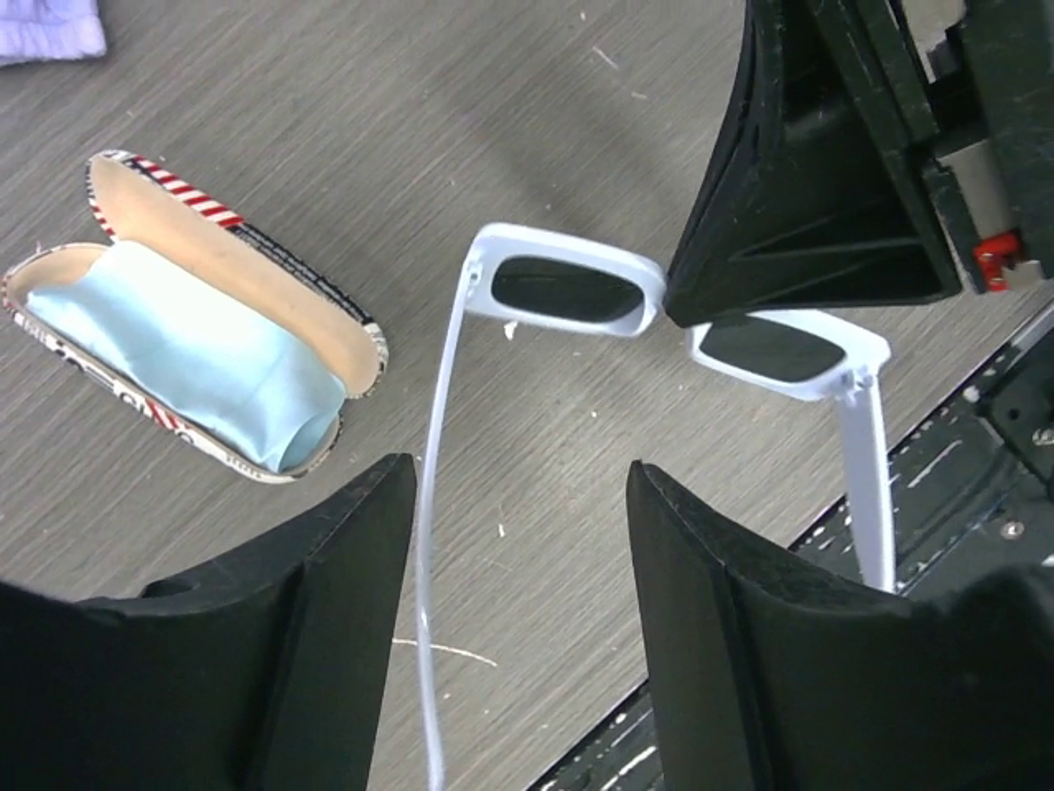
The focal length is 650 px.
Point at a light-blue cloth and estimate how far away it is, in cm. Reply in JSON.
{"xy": [200, 350], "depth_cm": 30.8}
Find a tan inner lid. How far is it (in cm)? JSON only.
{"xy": [144, 215], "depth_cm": 29.7}
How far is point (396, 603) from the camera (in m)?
0.132
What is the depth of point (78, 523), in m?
0.324
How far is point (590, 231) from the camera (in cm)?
34.2
